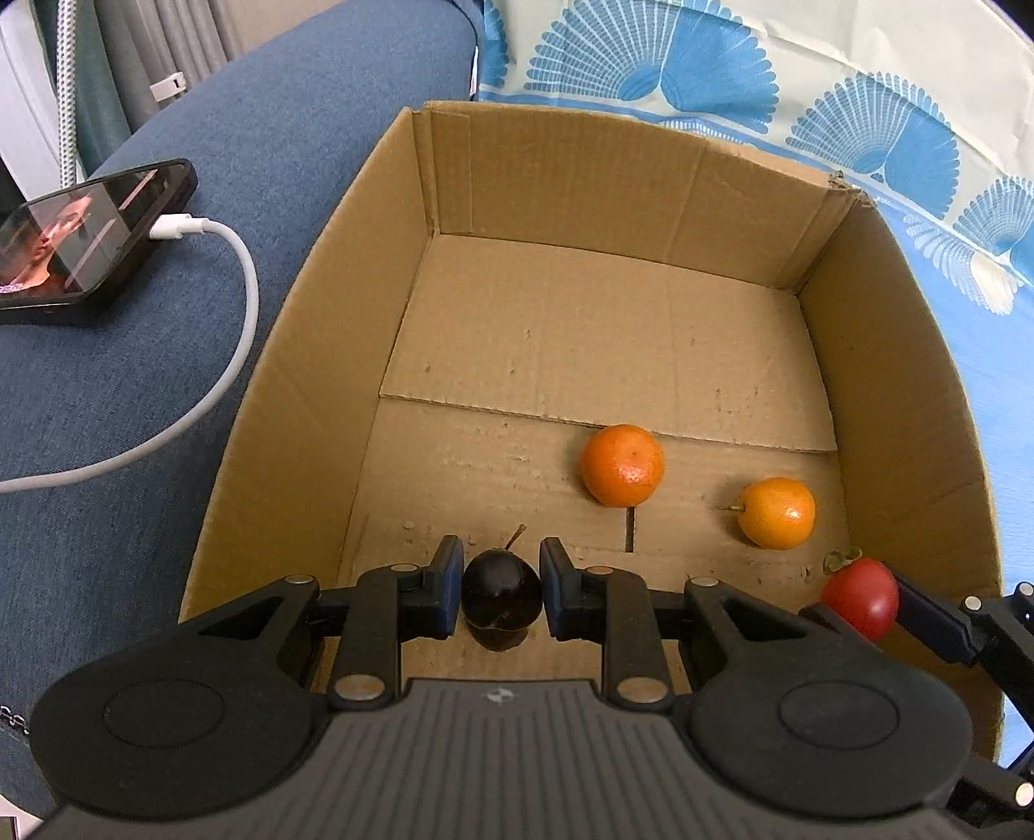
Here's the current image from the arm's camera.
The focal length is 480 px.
I'm trying to figure out the layout here. Is the red fruit at (859,593) on the left or the right of the cloth at (282,129) in the photo?
right
Which direction, right or left, gets the cloth at (282,129) over to the orange at (622,459)?
right
What is the depth of the cloth at (282,129) relative to the red fruit at (859,593), as seen from the camera: closer or farther?
farther
Is the cardboard box at (518,281) positioned on the right or on the left of the red fruit at (859,593), as seen in the image?
left
which direction in depth does the orange at (622,459) travel to get to the red fruit at (859,593): farther from the camera or closer to it?
closer
Compared with the cardboard box at (518,281), is the cloth at (282,129) closer to the camera or farther from it?
closer
